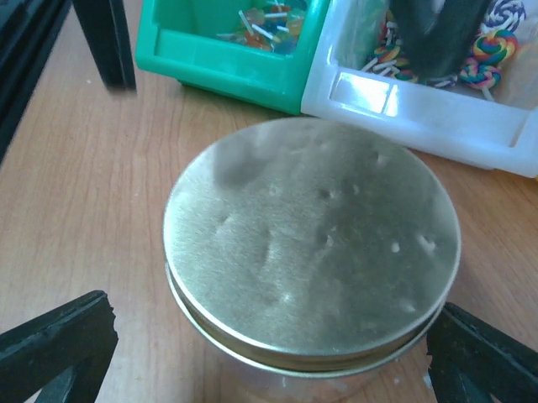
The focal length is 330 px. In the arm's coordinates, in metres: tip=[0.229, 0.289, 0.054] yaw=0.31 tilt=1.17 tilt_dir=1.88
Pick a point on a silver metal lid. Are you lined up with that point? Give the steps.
Silver metal lid: at (313, 241)
Going straight down, the gripper lands at: (273, 317)
Error right in the image ≈ 0.010 m
Error up in the image ≈ 0.012 m
Image right, in the arm's axes = (cos(yaw), sin(yaw)) = (cos(0.31), sin(0.31)) = (0.952, 0.305)
Image up, in the arm's axes = (-sin(yaw), cos(yaw)) = (-0.305, 0.952)
Move = error right · image right + error up · image up = 0.010 · (0.952, 0.305) + 0.012 · (-0.305, 0.952) = (0.006, 0.014) m
Goal = tip + move = (0.229, 0.289) + (0.006, 0.014) = (0.235, 0.303) m
Length of the move = √(0.006² + 0.014²) = 0.015 m
Lined up (within 0.02 m)? 0.015 < 0.02, so yes
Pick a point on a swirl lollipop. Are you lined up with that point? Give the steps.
Swirl lollipop: at (496, 46)
Going straight down, the gripper lands at: (273, 317)
Error right in the image ≈ 0.160 m
Error up in the image ≈ 0.203 m
Image right, in the arm's axes = (cos(yaw), sin(yaw)) = (cos(0.31), sin(0.31)) = (0.952, 0.305)
Image up, in the arm's axes = (-sin(yaw), cos(yaw)) = (-0.305, 0.952)
Move = error right · image right + error up · image up = 0.160 · (0.952, 0.305) + 0.203 · (-0.305, 0.952) = (0.090, 0.242) m
Goal = tip + move = (0.229, 0.289) + (0.090, 0.242) = (0.319, 0.531) m
Length of the move = √(0.090² + 0.242²) = 0.258 m
Lined up (within 0.02 m)? 0.258 ≥ 0.02, so no
